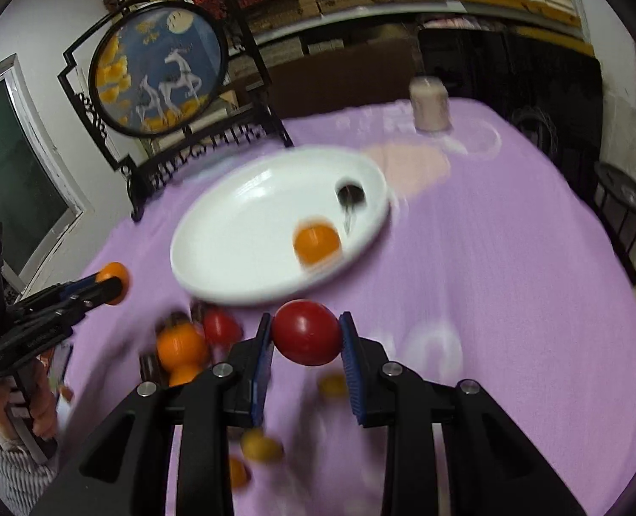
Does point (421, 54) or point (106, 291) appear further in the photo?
point (421, 54)

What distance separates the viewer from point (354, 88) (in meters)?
0.933

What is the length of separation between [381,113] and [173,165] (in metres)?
0.471

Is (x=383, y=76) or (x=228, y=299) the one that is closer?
(x=228, y=299)

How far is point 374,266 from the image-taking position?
22.7 cm

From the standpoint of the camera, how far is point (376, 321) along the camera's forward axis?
0.624ft

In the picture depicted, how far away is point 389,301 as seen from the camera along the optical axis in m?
0.198

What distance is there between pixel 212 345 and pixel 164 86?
1.631ft

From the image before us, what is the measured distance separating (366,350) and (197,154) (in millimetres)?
561

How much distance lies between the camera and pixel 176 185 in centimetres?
53.1

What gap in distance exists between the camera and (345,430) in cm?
14.0

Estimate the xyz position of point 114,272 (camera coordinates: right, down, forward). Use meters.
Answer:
(-0.173, 0.013, 0.174)

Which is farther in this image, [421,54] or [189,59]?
[421,54]

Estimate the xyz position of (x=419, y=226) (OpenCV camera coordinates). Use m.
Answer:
(0.099, -0.030, 0.240)

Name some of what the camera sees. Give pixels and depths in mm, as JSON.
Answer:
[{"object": "red fruit", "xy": [307, 333], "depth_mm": 104}]

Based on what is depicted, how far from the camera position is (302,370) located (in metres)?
0.179

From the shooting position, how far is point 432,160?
1.029ft

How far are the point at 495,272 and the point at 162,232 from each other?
46.1 centimetres
